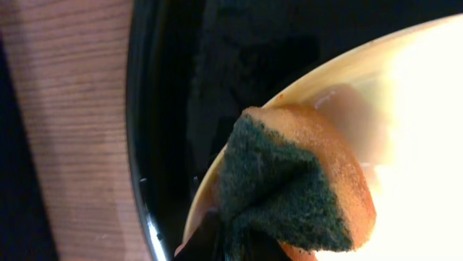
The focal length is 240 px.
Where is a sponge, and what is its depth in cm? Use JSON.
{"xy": [293, 195], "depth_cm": 7.1}
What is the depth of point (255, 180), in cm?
7.5
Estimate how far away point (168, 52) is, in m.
0.090
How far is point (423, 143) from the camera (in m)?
0.085
